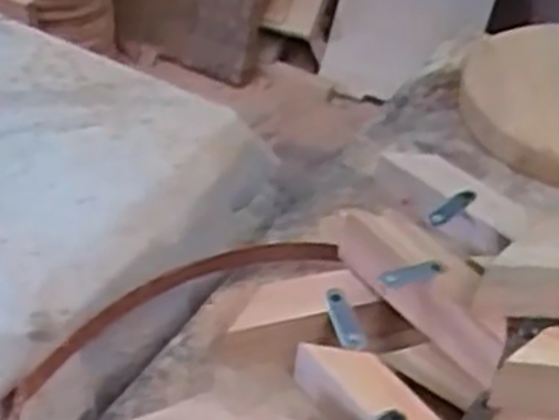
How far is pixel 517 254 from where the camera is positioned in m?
0.593

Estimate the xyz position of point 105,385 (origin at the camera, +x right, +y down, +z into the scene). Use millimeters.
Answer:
(-140, 142, 792)

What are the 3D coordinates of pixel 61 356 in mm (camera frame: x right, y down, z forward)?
(-151, 102, 684)

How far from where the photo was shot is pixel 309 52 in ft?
7.300

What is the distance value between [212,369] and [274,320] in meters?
0.056

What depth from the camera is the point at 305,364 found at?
2.150 feet

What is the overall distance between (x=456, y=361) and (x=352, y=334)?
0.088 m

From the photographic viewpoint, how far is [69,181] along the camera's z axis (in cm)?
77.7

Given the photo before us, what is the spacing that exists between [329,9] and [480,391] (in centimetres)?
167.3

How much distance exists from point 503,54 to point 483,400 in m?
0.433

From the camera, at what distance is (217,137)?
83.9 centimetres

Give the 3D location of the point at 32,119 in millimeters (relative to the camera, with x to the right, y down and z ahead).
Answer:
(-207, -76, 828)

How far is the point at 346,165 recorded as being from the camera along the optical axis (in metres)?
0.853

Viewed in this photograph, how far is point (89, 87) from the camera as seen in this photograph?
87.3 centimetres

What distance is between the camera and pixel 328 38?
221.1cm

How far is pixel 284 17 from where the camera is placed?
2121 mm
